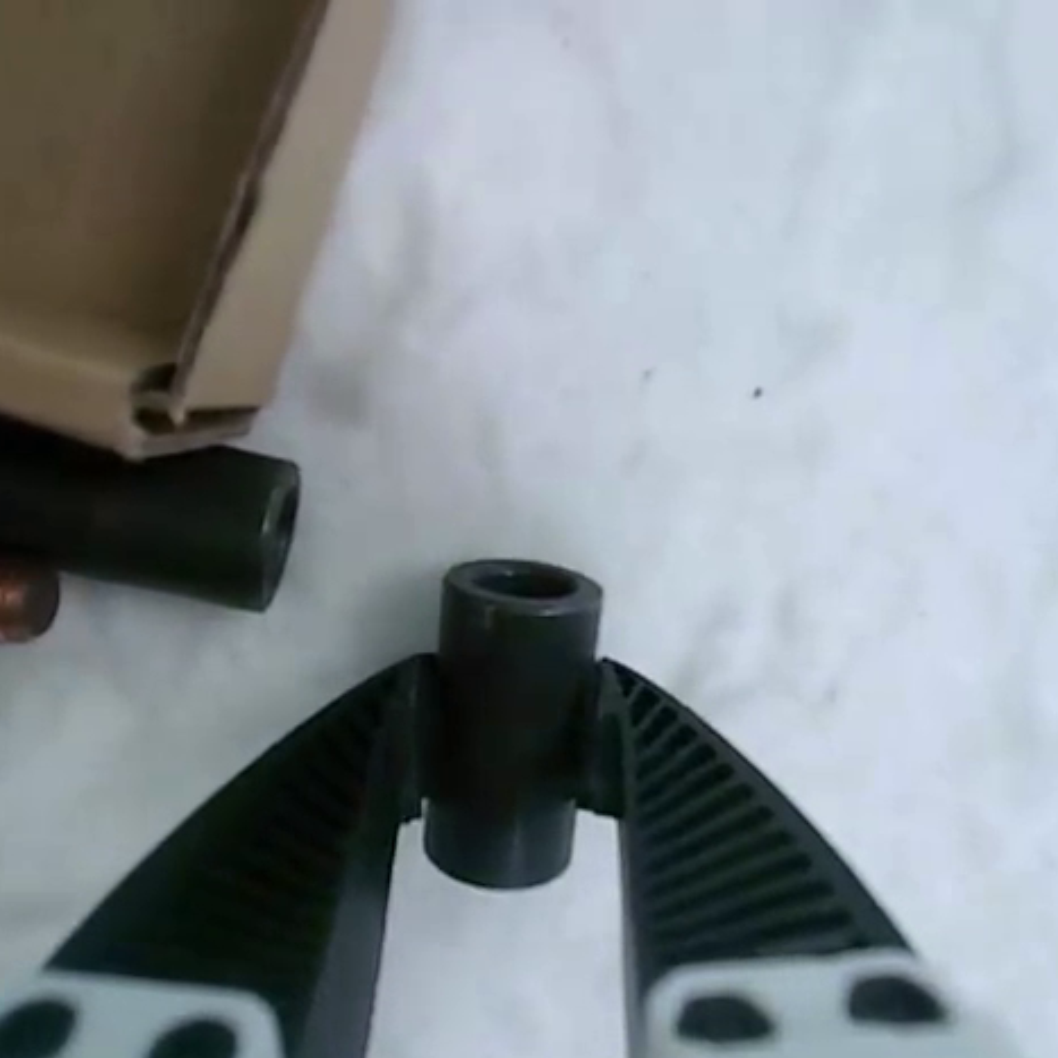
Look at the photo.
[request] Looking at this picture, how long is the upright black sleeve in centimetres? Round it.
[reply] Physically, the upright black sleeve is about 4cm in length.
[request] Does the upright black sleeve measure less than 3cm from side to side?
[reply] Yes.
